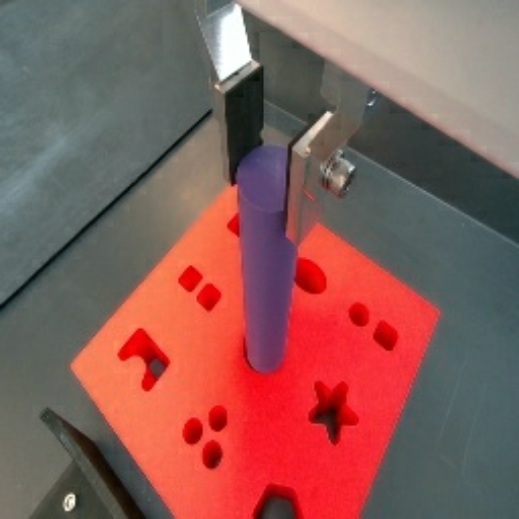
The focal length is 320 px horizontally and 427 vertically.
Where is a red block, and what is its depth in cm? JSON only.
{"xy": [215, 436], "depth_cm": 23.5}
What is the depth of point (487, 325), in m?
0.322
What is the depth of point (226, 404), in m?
0.245
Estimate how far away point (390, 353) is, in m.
0.260
